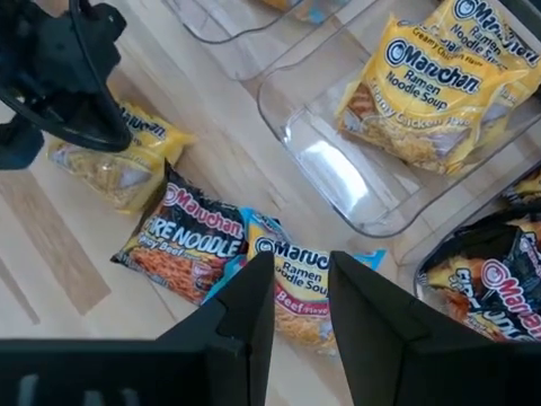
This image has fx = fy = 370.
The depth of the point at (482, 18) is 33.5 centimetres.
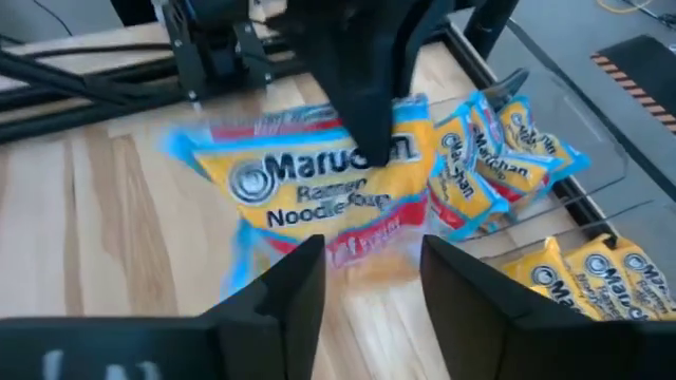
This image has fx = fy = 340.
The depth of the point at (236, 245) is 39.5 centimetres.
